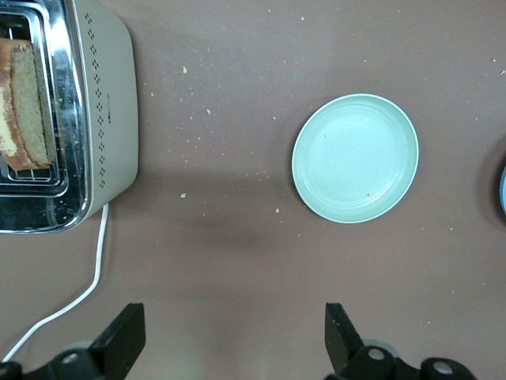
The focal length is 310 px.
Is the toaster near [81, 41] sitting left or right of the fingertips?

left

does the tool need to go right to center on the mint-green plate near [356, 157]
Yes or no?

yes

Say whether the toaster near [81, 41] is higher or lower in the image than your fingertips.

higher

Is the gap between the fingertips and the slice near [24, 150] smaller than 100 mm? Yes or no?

no

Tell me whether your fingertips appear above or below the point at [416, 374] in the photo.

above

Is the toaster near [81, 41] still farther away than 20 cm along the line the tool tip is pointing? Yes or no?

no

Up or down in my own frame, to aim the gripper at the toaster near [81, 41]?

up

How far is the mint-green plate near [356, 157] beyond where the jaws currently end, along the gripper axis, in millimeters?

329 mm

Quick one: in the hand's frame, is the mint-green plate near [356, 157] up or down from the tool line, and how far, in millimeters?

90 mm up

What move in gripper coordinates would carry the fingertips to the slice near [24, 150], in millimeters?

172 mm left, 89 mm up, 83 mm forward

